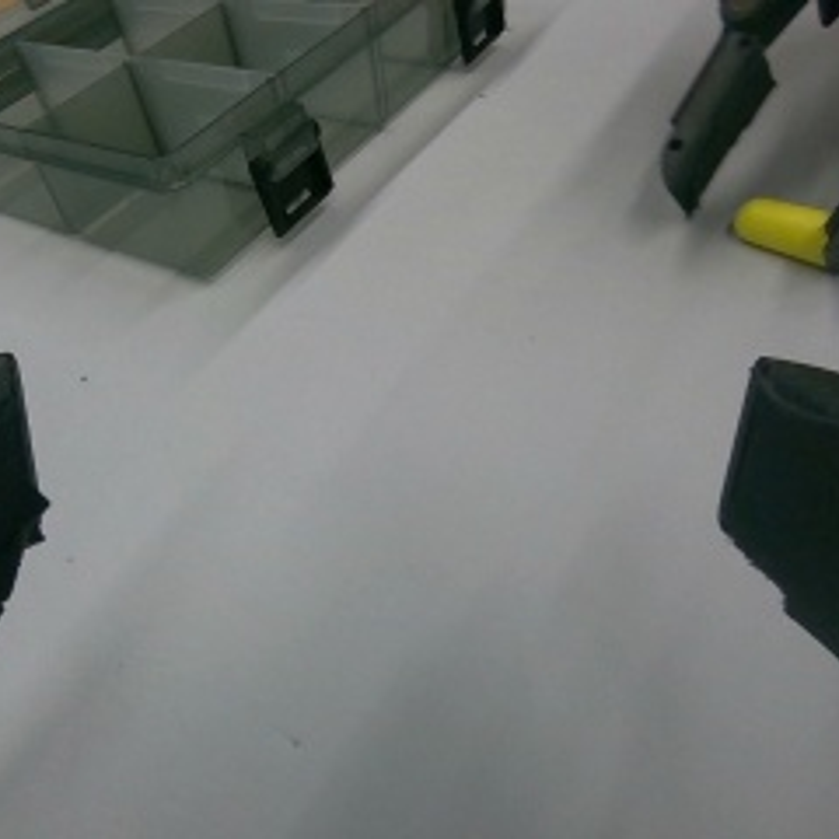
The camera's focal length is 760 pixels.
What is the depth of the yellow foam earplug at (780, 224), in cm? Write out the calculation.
Real span ≈ 2.2 cm
Opposite edges: (738, 211), (827, 240)
Span in pixels = √((827 − 738)² + (240 − 211)²) = 94 px
Distance = focal length × real span / span in pixels = 760 × 2.2 / 94 = 17.8 cm
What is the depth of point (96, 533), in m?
0.170
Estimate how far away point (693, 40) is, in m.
0.276
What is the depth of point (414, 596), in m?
0.146
